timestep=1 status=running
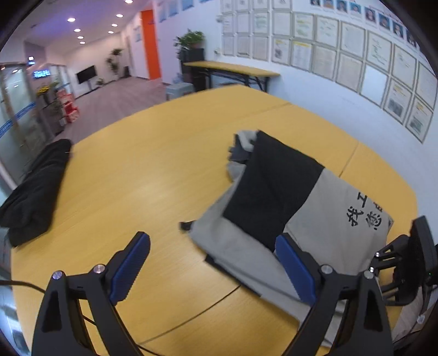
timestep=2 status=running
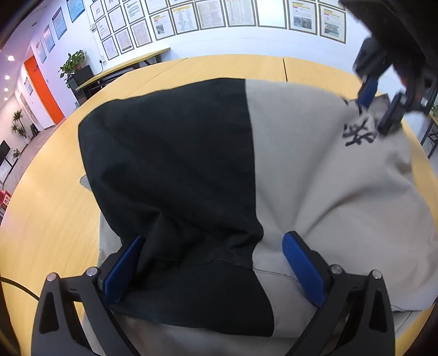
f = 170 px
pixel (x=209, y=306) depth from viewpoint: 0.08m
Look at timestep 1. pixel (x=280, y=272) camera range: 0.18m
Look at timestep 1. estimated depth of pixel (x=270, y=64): 1.52m
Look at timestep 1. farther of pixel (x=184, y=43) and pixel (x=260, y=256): Pixel (x=184, y=43)
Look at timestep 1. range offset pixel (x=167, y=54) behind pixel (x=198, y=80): 0.52m
